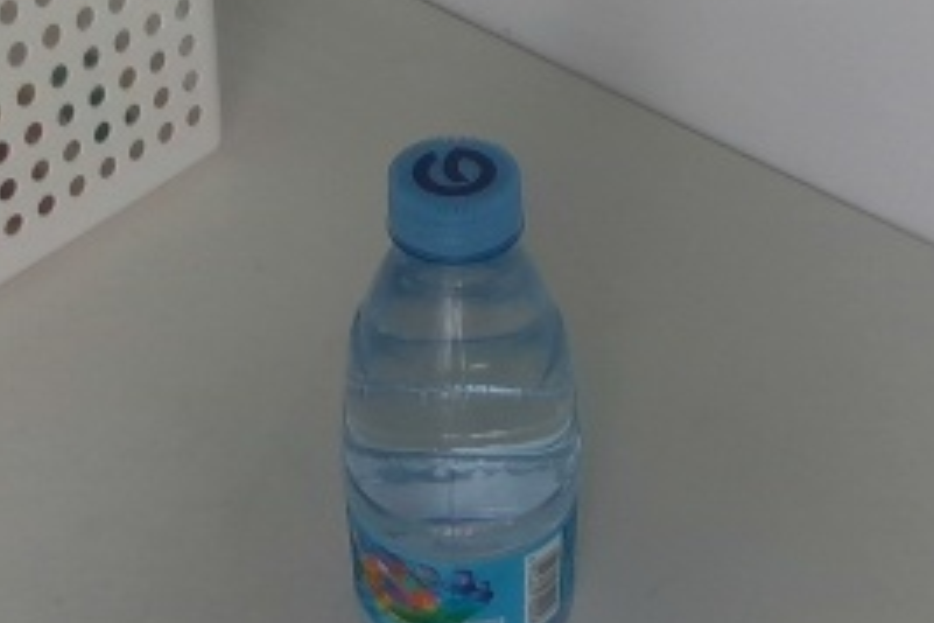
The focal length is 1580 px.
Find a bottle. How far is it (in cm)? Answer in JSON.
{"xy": [460, 358], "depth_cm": 38.4}
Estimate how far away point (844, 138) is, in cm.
64.0
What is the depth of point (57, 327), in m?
0.593
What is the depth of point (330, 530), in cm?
52.2
